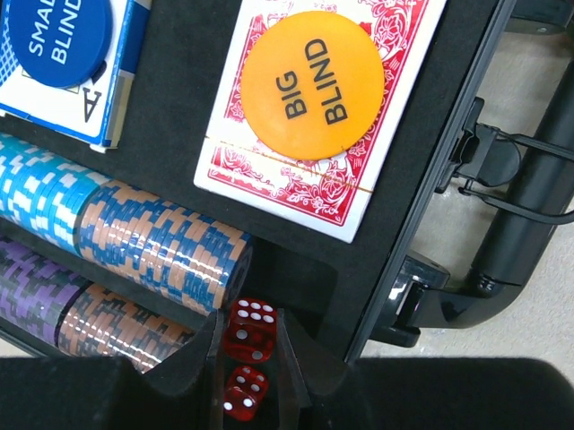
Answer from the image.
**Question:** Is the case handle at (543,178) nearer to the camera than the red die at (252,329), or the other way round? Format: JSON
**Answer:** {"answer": "red die"}

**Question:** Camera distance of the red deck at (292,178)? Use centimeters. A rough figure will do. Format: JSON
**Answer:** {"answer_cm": 14}

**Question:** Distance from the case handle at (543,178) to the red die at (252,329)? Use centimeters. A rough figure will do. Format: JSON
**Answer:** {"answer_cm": 13}

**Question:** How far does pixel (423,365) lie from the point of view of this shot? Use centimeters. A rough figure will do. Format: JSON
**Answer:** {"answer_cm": 3}

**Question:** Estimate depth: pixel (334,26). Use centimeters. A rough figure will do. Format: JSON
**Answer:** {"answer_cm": 13}

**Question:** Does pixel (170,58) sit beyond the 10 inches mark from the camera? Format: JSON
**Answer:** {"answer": false}

